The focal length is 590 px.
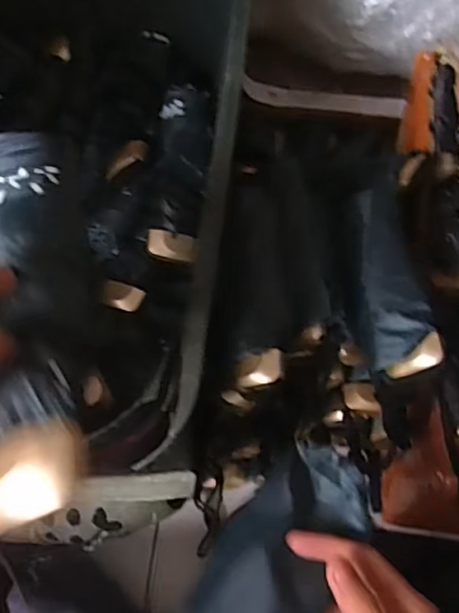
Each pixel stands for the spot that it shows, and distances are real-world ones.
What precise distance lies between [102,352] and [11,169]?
334 mm

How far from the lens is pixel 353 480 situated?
14.84 inches

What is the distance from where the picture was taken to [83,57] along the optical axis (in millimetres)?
629

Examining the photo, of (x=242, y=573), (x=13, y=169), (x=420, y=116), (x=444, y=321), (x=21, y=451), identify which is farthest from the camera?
(x=420, y=116)

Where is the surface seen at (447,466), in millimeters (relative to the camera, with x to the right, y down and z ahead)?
(185, 137, 502)

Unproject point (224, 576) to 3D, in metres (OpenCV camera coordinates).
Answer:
(-0.003, 0.154, 0.336)

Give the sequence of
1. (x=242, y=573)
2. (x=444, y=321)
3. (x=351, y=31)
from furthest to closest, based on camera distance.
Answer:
(x=351, y=31) → (x=444, y=321) → (x=242, y=573)

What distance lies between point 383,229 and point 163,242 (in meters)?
0.204

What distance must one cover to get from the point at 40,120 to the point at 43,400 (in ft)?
1.523

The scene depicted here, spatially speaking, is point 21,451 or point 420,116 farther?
point 420,116

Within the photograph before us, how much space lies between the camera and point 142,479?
334 mm

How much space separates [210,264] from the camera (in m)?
0.412

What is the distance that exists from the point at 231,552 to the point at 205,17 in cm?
53.6

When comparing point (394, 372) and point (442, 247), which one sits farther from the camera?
point (442, 247)

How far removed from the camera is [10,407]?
22.0cm

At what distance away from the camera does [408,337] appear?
468mm

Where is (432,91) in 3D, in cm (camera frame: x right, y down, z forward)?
(23.4, -24.8, 68.8)

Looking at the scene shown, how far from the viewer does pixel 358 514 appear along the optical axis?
1.212ft

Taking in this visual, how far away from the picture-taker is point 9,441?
21.6 centimetres

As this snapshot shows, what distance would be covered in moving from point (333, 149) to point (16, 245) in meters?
0.696

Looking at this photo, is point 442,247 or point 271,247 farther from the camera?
point 442,247

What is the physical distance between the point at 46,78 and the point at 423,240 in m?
0.418

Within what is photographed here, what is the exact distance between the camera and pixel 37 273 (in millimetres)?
245
